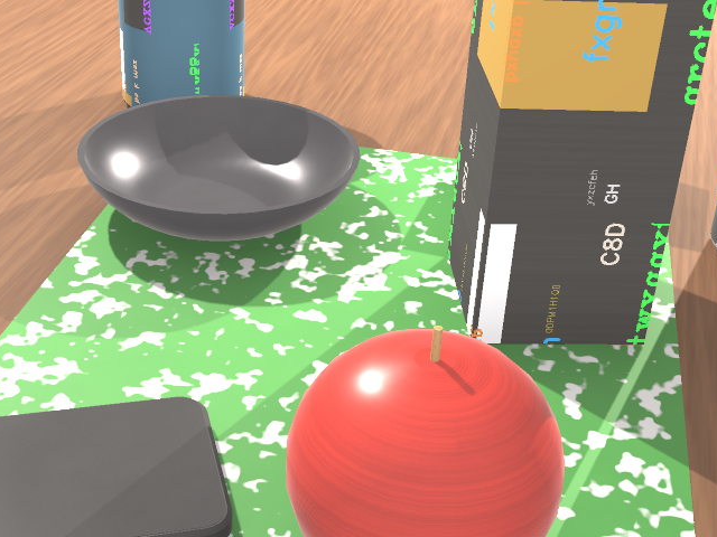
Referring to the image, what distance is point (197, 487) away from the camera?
36.7cm

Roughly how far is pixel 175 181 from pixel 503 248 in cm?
18.7

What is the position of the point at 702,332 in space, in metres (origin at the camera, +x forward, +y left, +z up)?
(0.476, -0.138, -0.026)

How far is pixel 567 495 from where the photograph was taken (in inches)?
15.20

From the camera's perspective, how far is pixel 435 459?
30.1 centimetres

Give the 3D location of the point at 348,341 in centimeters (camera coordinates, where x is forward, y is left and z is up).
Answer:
(45.6, 0.4, -2.8)

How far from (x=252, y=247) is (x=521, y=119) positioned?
15.2cm

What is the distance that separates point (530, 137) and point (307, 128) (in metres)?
0.18

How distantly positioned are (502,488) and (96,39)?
0.51m

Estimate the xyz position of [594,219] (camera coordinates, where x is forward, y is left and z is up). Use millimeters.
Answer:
(434, -86, 18)

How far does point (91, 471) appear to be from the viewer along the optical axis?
37.0cm

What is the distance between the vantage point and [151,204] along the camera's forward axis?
0.48m

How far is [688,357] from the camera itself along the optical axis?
0.46m

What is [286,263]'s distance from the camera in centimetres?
50.5

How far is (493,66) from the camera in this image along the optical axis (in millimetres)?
422

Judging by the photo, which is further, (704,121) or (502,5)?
(704,121)

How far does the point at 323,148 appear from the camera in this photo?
56.2 centimetres

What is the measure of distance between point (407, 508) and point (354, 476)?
16 millimetres

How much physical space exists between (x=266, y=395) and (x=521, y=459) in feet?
0.45
